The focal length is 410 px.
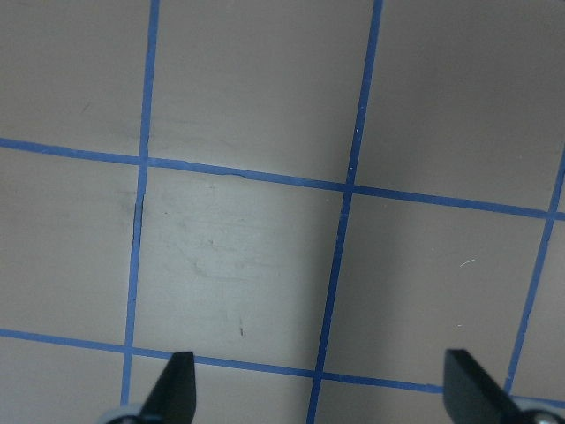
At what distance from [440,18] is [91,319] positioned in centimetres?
53.8

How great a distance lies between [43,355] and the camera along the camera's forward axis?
20.27 inches

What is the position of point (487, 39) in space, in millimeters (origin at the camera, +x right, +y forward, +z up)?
(221, 446, 189)

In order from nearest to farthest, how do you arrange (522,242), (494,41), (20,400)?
(494,41) < (522,242) < (20,400)

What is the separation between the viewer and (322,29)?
0.446 meters

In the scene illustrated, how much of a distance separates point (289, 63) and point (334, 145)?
0.340 feet

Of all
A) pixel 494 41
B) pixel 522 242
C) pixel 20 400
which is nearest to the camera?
pixel 494 41

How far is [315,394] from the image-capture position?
0.520m

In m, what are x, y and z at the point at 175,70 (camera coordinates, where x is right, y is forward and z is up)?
(-0.124, 0.455, 0.157)

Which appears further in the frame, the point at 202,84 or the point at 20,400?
the point at 20,400

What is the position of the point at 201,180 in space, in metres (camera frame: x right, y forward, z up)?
(-0.099, 0.476, 0.036)

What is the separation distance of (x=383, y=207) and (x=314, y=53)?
191mm

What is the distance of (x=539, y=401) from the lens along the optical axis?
0.519m

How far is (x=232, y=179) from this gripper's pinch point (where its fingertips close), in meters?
0.337

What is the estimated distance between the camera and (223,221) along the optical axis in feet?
1.587

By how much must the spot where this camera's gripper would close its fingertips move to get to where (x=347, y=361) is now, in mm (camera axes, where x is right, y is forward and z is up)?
(65, 352, -130)

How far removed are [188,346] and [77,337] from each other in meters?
0.140

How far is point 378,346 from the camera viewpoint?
0.509 metres

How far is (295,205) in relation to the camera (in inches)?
18.89

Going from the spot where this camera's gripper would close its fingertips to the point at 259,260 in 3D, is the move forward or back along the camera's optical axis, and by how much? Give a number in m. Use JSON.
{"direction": "forward", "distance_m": 0.331}

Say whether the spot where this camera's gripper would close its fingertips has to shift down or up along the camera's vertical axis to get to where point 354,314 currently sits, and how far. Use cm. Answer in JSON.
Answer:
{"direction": "down", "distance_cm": 6.9}

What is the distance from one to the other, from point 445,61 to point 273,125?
7.99 inches

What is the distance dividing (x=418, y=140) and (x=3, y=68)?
47.5 centimetres

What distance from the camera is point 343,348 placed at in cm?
50.9

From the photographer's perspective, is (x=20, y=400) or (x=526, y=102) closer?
(x=526, y=102)

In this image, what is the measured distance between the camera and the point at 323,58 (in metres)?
0.452
